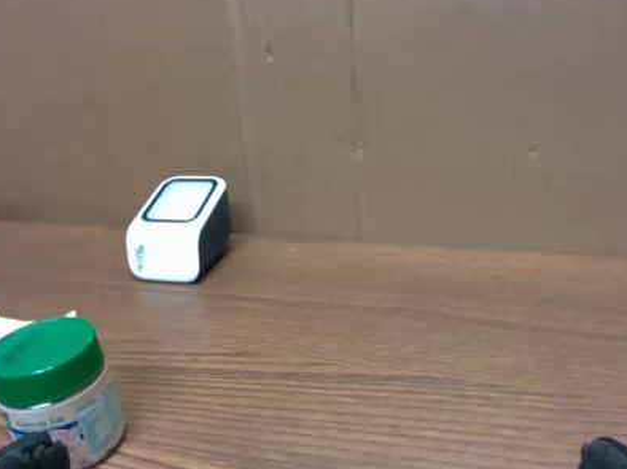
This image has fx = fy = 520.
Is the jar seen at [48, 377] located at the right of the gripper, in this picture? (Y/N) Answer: N
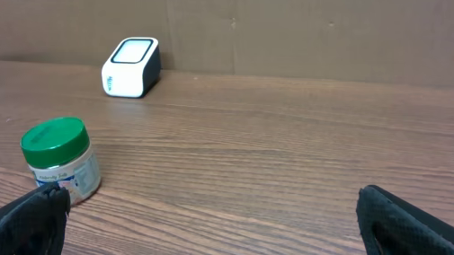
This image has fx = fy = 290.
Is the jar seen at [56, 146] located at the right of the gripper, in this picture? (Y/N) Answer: N
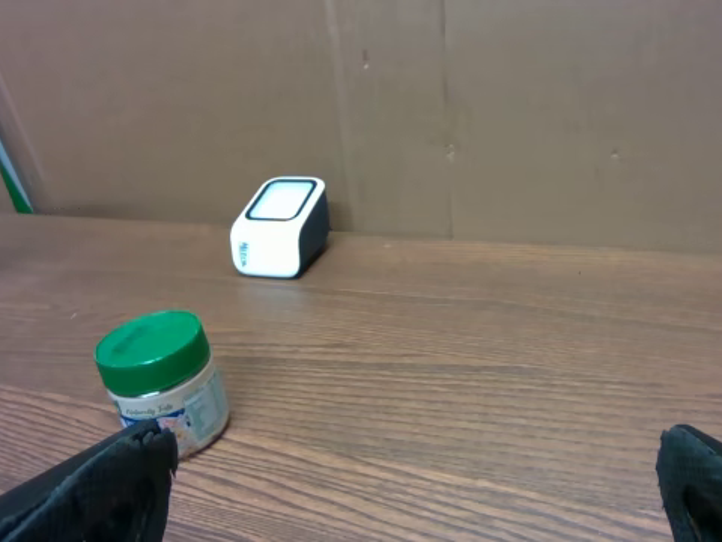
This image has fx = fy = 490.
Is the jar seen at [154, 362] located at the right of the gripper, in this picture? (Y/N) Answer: N
